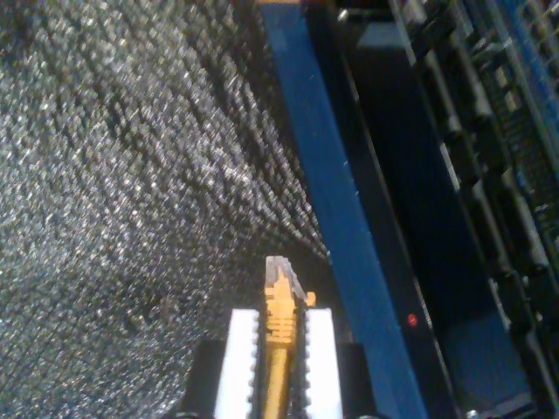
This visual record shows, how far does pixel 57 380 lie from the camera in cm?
35.5

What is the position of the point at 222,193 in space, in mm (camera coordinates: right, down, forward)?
(-52, -12, 436)

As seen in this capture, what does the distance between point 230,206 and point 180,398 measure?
151mm

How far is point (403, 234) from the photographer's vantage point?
0.54m

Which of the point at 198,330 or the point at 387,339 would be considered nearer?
the point at 198,330

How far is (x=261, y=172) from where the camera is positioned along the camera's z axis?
17.91 inches

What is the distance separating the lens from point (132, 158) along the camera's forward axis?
16.19 inches

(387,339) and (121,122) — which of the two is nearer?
(121,122)

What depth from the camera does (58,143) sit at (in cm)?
39.1

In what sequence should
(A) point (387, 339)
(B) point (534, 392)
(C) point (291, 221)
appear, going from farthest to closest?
1. (A) point (387, 339)
2. (C) point (291, 221)
3. (B) point (534, 392)

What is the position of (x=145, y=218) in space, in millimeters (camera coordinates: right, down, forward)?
(-107, 8, 405)

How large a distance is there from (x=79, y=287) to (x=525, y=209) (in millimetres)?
312

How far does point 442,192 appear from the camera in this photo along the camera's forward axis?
1.644 feet

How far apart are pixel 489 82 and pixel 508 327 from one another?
0.18m

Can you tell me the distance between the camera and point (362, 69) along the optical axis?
22.57 inches

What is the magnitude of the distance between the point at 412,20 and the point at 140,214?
0.26 metres

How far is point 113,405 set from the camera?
0.36 m
